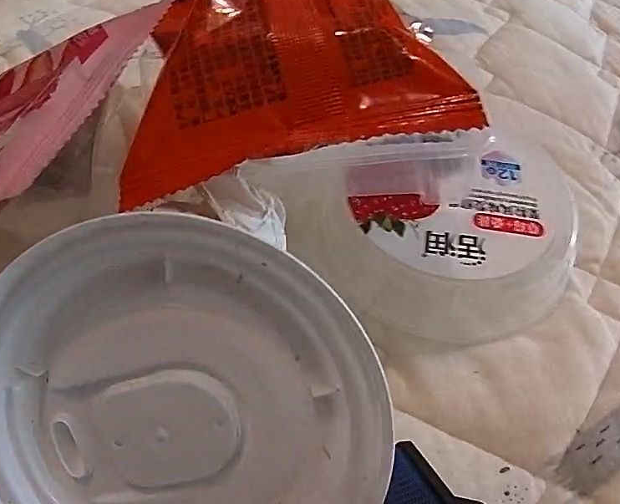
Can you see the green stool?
no
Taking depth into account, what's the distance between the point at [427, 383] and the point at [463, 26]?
20.6 cm
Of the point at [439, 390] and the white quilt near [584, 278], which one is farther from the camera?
the white quilt near [584, 278]
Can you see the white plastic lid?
yes
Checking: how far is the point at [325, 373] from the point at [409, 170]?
9.4 cm
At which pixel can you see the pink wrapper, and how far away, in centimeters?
[36, 119], 11.1 cm
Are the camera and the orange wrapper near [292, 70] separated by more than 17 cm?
no
